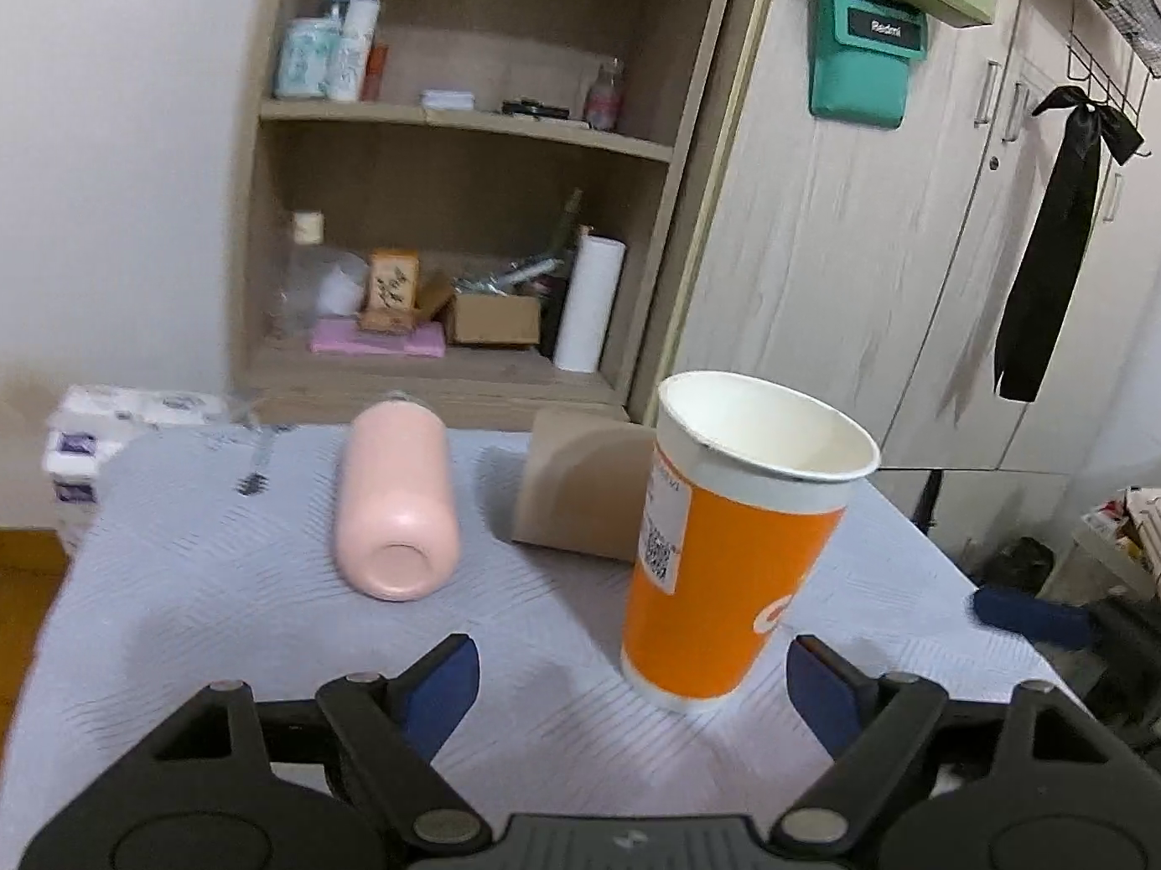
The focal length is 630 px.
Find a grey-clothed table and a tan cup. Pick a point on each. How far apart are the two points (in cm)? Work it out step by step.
Grey-clothed table: at (199, 586), depth: about 24.7 cm
Tan cup: at (581, 502), depth: about 31.7 cm
Offset in the image plane: about 18.6 cm
Depth offset = 31.7 - 24.7 = 7.0 cm
Distance = sqrt(offset in the image plane^2 + depth offset^2) = sqrt(18.6^2 + 7.0^2) = 19.9 cm
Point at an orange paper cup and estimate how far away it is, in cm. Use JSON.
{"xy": [732, 561], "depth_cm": 21.6}
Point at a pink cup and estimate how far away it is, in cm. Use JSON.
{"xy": [396, 510], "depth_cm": 26.2}
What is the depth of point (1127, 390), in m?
1.070
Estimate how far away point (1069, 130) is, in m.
0.572
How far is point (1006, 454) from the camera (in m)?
1.051
